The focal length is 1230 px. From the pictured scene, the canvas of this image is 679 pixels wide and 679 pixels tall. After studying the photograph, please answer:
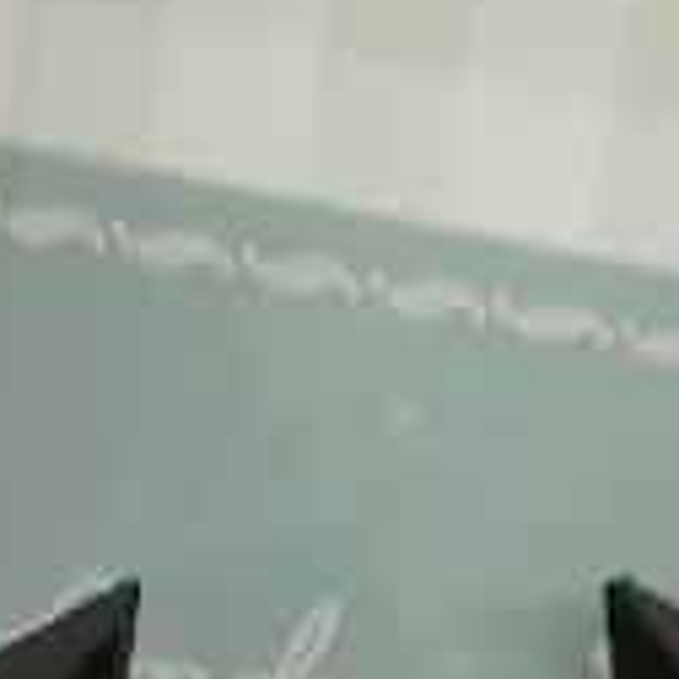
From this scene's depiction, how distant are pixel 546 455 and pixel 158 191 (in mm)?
133

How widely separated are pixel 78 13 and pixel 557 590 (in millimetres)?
212

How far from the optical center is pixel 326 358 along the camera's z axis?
348 millimetres

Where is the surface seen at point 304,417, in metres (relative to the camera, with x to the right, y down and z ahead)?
(-0.010, 0.022, 0.351)

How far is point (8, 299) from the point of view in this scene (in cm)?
34.6

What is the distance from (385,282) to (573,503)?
0.279 feet

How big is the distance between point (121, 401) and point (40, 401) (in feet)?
0.075

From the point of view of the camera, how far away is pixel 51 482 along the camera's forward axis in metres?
0.355

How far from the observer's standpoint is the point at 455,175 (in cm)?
34.3

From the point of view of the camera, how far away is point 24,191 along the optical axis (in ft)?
1.123

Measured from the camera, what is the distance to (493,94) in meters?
0.340

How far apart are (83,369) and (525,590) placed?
5.63 inches

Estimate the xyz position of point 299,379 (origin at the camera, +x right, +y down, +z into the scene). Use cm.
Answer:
(-1.1, 1.1, 34.9)

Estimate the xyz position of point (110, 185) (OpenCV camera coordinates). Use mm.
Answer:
(-63, -42, 341)

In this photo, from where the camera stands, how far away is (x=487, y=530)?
0.357 meters

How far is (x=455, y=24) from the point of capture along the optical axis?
337mm

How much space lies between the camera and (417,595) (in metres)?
0.360

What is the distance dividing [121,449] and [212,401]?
0.098 ft
